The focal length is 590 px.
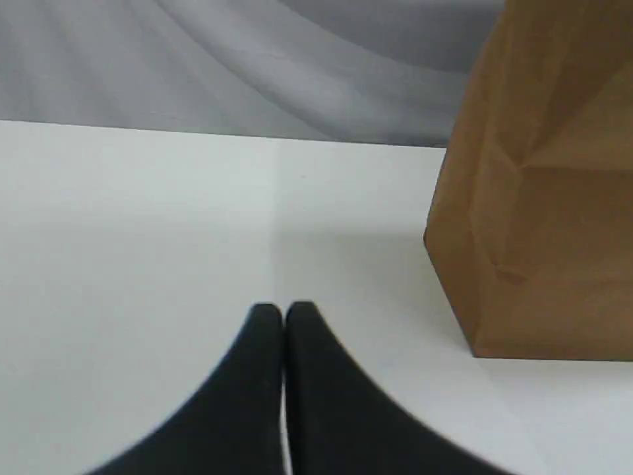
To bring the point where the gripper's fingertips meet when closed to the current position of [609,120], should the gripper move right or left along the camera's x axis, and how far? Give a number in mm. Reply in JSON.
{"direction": "right", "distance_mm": 153}

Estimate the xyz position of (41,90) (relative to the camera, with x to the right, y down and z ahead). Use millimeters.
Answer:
(-551, -295, 1148)

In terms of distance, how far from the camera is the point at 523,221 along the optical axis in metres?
0.341

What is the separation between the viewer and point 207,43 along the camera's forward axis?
113.8 cm

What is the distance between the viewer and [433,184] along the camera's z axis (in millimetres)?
602

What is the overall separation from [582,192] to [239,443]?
0.304 m

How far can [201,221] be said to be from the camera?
0.498m

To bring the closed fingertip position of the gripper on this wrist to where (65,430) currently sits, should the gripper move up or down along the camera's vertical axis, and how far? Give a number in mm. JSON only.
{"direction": "down", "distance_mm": 79}

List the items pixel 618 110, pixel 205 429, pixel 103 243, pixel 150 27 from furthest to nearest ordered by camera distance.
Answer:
pixel 150 27 > pixel 103 243 > pixel 618 110 > pixel 205 429

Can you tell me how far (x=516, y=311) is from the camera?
37.7cm

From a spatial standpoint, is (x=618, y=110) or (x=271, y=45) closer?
(x=618, y=110)

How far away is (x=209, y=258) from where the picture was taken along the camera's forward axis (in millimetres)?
455

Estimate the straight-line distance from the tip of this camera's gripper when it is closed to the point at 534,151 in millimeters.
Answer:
240

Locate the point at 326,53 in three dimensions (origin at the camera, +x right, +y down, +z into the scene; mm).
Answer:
(21, -367, 1169)

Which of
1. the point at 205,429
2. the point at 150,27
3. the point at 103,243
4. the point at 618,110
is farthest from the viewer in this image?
the point at 150,27

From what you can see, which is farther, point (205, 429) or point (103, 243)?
point (103, 243)

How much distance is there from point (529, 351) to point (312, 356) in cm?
33.7

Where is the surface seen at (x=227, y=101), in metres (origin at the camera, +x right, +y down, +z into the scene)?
(-0.183, -0.280, 1.205)

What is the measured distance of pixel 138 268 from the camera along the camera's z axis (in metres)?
0.434

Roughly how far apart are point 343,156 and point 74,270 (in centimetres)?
31.5

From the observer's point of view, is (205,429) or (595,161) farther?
(595,161)

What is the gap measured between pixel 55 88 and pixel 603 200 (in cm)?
109.3

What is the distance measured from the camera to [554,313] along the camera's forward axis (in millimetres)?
380

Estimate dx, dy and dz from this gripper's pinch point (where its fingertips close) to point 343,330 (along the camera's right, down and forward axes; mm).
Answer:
(25, 40, 282)

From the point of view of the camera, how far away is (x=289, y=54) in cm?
116.4

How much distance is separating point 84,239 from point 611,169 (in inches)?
14.36

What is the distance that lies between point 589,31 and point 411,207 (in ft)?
0.924
